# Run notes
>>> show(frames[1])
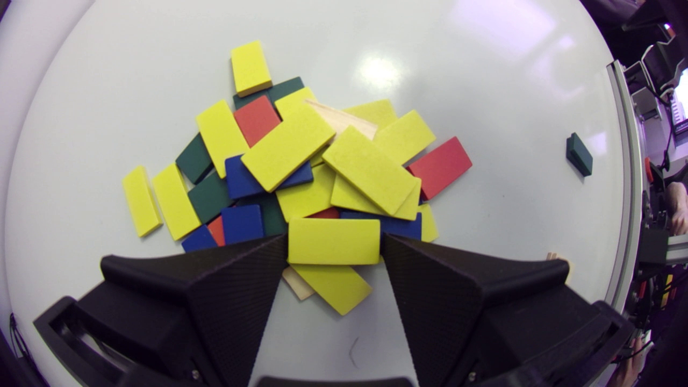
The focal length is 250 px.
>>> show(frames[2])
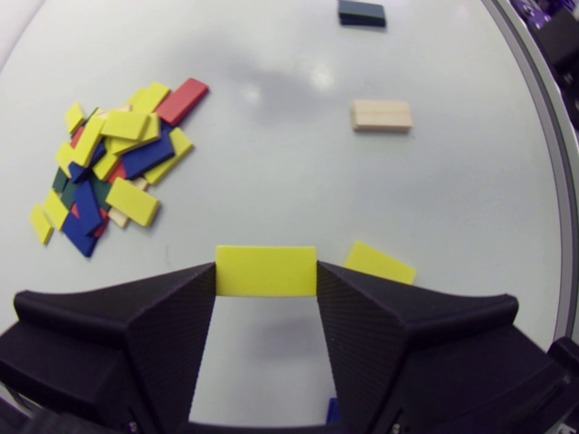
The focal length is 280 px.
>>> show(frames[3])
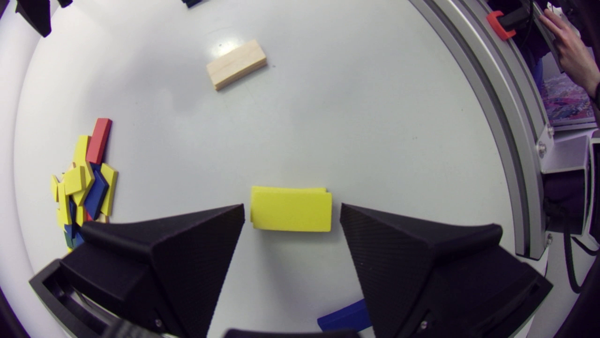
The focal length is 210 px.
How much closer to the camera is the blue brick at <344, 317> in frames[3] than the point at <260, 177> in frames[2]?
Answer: 2.6 in
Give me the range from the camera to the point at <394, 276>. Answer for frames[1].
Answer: about 4.2 in
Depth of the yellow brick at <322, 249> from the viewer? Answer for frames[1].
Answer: about 4.9 in
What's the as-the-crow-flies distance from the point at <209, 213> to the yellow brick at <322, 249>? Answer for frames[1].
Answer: about 2.5 in
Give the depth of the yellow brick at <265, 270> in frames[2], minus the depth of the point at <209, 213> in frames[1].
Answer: 0.8 in
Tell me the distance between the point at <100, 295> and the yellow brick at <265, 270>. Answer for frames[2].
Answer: about 3.4 in
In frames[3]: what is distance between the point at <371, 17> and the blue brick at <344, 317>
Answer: about 8.8 in
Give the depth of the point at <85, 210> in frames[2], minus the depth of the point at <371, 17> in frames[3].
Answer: 1.2 in
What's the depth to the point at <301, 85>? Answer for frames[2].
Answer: about 7.2 in
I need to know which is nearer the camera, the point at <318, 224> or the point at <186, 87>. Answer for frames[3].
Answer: the point at <318, 224>
